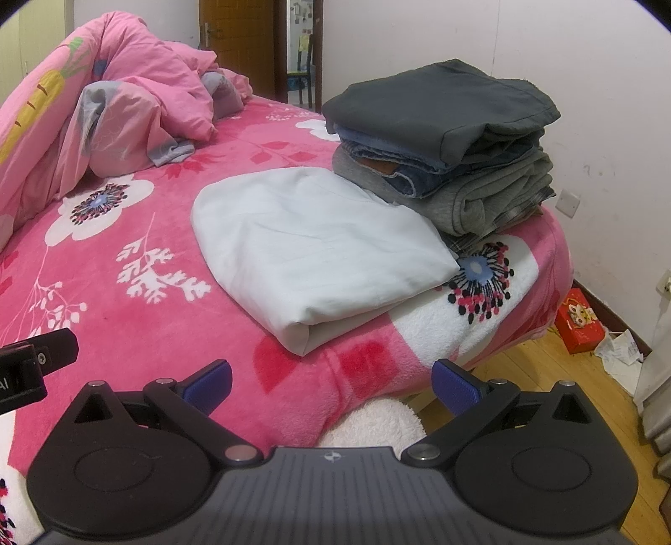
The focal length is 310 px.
viewer distance to the bed seen at [139, 327] ... 24.8 centimeters
pixel [230, 401]/pixel [386, 327] farther from lens ... Pixel [386, 327]
depth at pixel [245, 361] ... 22.6 centimeters
depth separation pixel [262, 286] to the white garment seen at [310, 247] ... 4.3 centimeters
